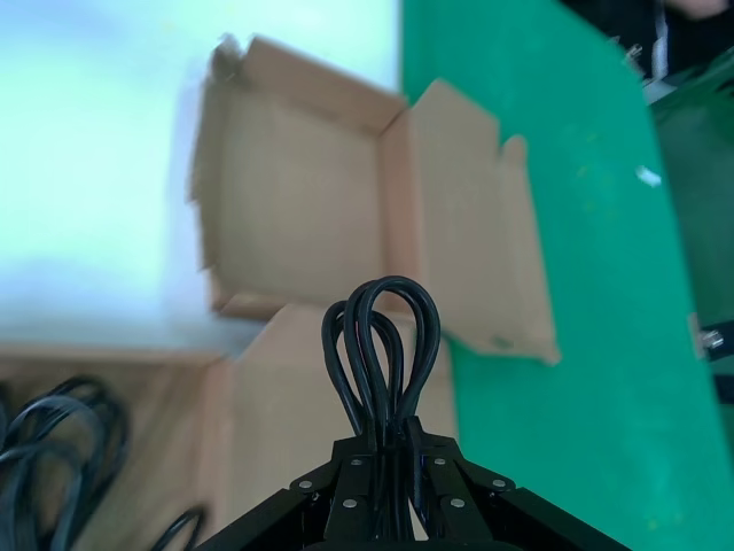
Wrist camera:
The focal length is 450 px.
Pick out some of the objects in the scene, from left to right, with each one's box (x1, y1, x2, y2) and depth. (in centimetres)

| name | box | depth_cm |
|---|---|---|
| brown cardboard box | [0, 305, 455, 551] | 29.4 |
| brown cardboard box | [193, 38, 559, 363] | 44.8 |

